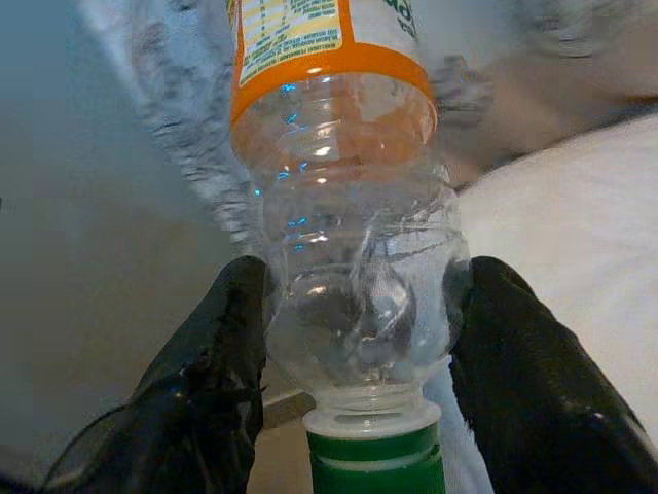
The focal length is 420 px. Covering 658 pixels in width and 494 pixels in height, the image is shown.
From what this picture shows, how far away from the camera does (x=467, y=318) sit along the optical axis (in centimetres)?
8.7

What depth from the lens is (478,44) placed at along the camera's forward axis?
33.6 cm

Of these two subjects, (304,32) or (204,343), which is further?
(304,32)

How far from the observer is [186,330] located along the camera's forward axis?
2.87 inches

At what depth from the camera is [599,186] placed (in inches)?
13.33

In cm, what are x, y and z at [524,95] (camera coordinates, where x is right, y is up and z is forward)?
(17.6, 13.4, 37.0)

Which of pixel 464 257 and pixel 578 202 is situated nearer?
pixel 464 257

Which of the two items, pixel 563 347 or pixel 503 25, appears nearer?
pixel 563 347

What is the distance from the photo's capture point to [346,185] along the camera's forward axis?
8.8 centimetres

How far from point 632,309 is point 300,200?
270 millimetres

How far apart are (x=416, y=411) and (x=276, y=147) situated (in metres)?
0.06

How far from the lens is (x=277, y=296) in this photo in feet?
0.29

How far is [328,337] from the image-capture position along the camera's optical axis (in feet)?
0.27

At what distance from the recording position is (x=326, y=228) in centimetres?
8.7

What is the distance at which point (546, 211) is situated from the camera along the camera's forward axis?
1.118 feet

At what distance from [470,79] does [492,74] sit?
2.1cm

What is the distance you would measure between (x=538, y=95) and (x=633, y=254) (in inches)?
6.49

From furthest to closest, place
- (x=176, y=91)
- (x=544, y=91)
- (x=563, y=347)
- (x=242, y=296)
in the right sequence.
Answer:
(x=544, y=91)
(x=176, y=91)
(x=242, y=296)
(x=563, y=347)

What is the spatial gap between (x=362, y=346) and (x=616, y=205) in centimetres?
32.6

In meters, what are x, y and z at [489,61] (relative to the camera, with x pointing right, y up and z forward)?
(0.135, 0.152, 0.345)

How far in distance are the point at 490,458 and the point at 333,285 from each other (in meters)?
0.04

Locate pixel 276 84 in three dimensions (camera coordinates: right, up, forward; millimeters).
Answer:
(-11, 35, 91)

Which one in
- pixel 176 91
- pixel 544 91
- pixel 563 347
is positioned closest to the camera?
pixel 563 347
